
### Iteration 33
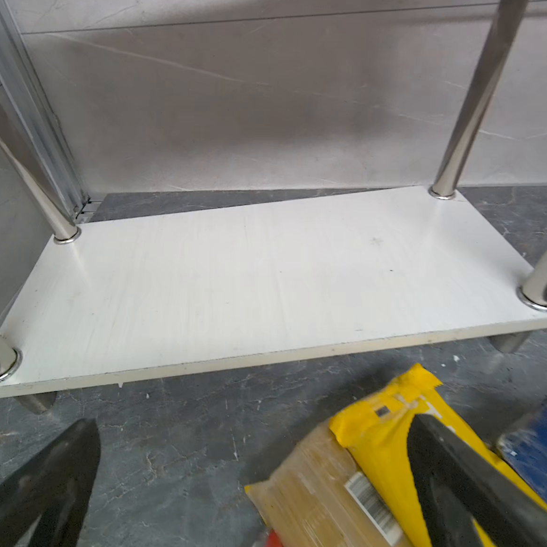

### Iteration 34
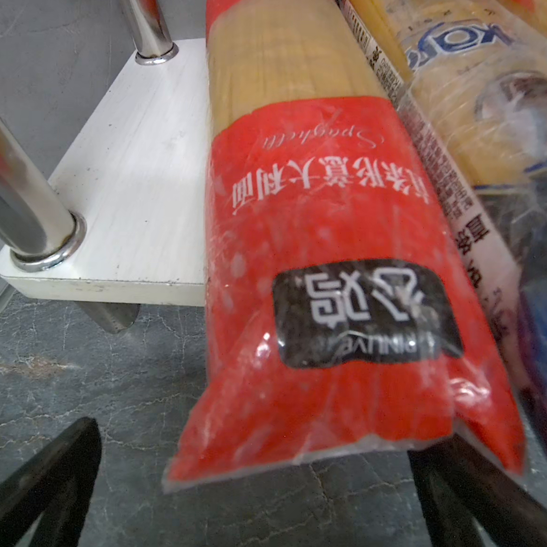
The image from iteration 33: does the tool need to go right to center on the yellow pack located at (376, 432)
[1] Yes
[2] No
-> 1
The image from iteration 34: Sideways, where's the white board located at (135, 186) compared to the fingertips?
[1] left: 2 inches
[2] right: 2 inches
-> 1
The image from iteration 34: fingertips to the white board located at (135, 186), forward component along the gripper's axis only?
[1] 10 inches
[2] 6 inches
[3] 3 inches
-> 3
